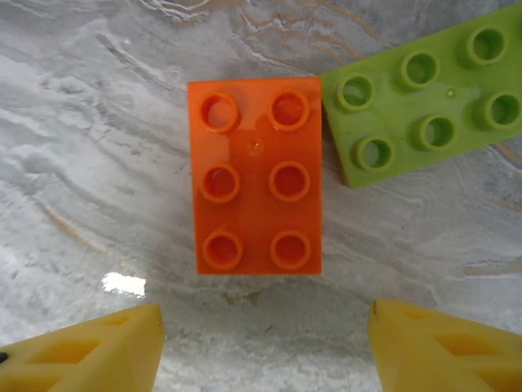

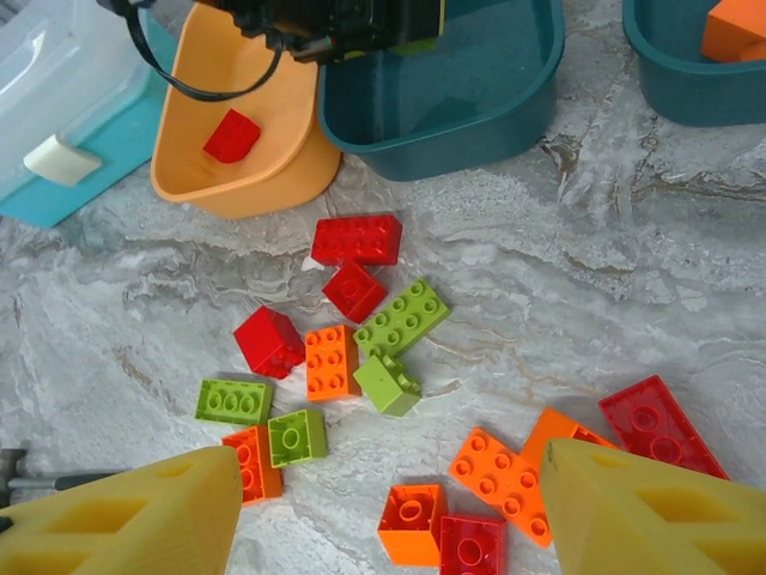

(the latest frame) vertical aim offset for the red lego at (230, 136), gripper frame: up 16 millimetres
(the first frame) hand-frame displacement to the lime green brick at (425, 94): right 40 millimetres, up 61 millimetres, forward 14 millimetres
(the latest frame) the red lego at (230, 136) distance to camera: 424 millimetres
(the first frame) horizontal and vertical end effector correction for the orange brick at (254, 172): left 3 millimetres, up 45 millimetres
